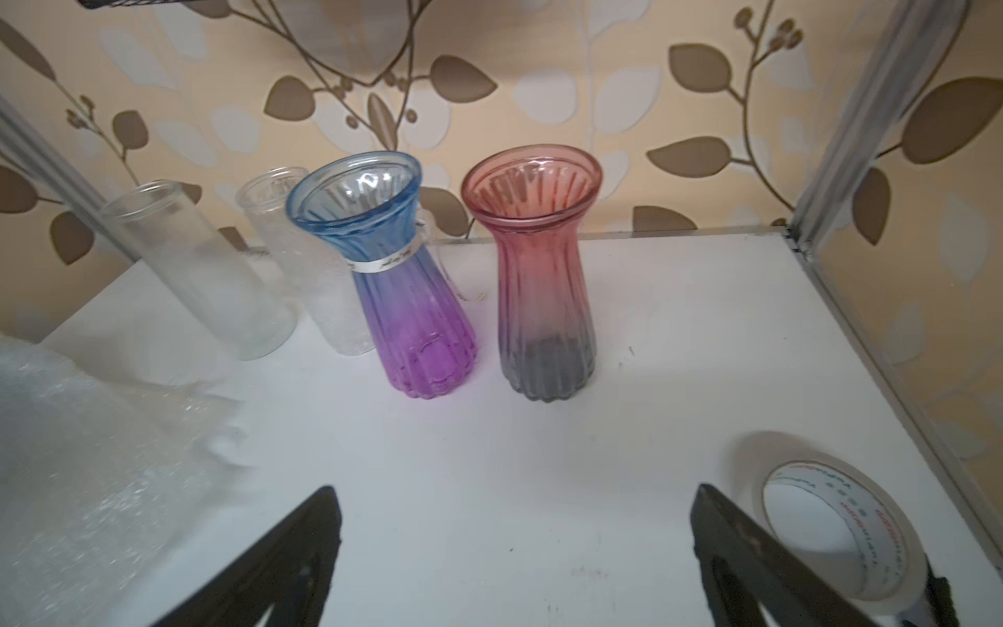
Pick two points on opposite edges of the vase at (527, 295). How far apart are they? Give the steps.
True size: about 21.3 cm
Edge pixels: (524, 394), (532, 145)
Apparent size = sqrt((532 - 524)^2 + (394 - 145)^2) = 249 px
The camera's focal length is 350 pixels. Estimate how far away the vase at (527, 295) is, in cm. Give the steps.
Distance from the camera = focal length * true size / apparent size = 350 * 21.3 / 249 = 29.9 cm
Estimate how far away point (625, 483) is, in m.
0.307
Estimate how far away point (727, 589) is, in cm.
8.2
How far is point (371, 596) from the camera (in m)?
0.277
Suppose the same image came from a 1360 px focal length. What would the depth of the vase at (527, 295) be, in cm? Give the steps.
Distance from the camera = focal length * true size / apparent size = 1360 * 21.3 / 249 = 116.3 cm
